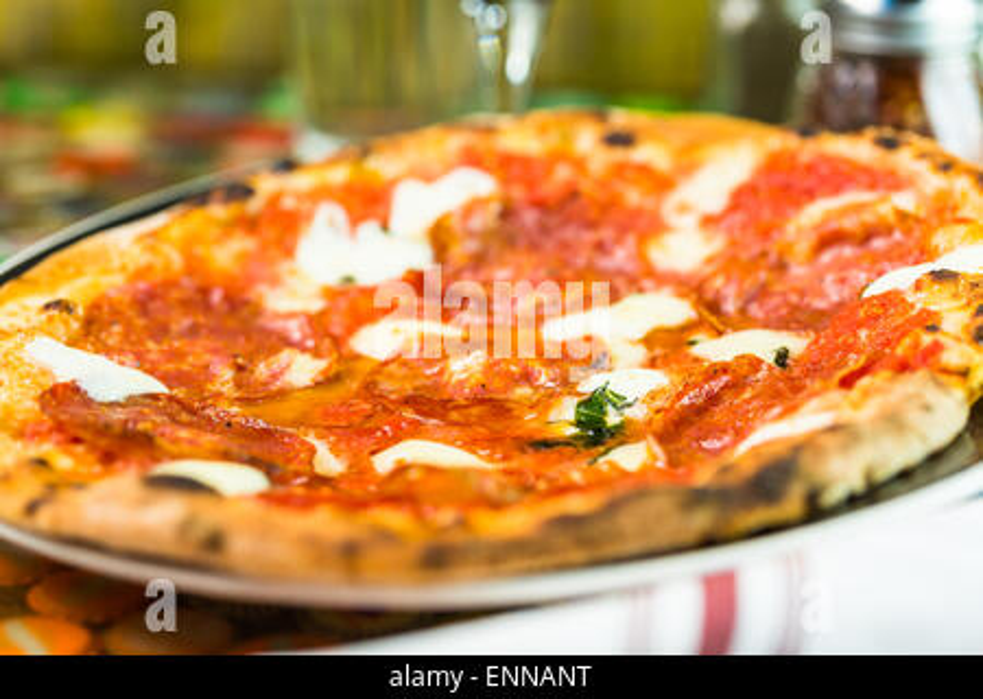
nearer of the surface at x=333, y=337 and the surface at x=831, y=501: the surface at x=831, y=501
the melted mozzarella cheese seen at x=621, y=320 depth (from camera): 644 mm
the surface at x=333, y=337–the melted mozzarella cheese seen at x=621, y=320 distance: 90 mm
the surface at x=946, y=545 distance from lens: 538 mm
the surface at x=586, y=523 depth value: 504 mm
